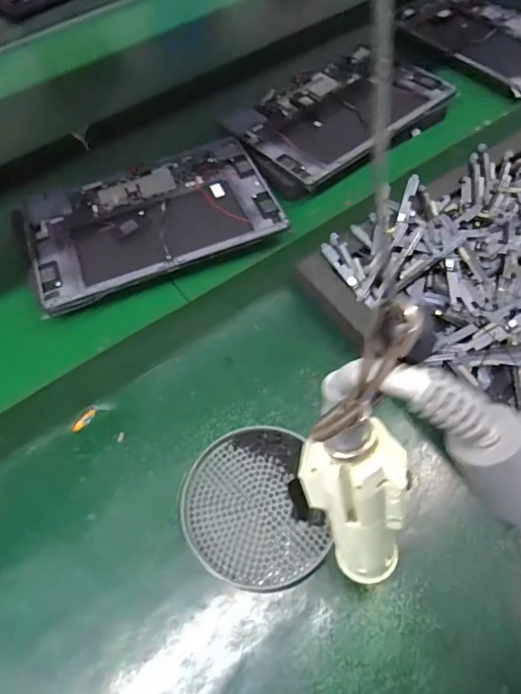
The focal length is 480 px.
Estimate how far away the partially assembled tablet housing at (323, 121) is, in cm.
59.1
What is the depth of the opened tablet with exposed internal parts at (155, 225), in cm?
51.6
